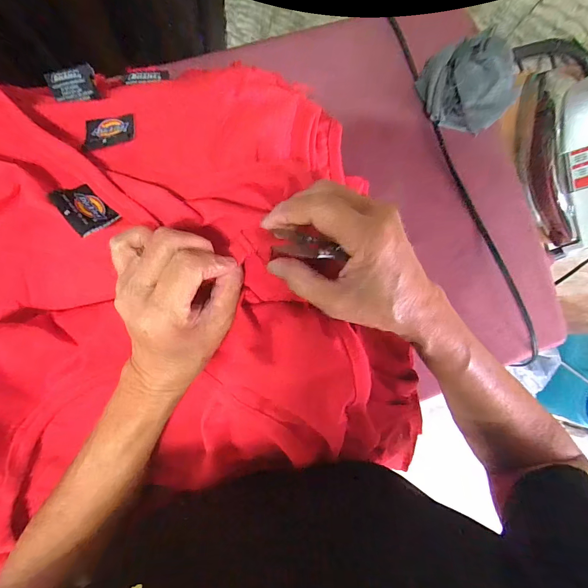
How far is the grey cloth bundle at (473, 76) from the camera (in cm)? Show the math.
Edges: (424, 108), (515, 63)
Physical size ≈ 11.5 cm
Size in the image = sqrt((515 - 424)^2 + (108 - 63)^2) = 102 px
Focal length ≈ 350 px
Distance = focal length * physical size / size in the image = 350 * 11.5 / 102 = 39.5 cm
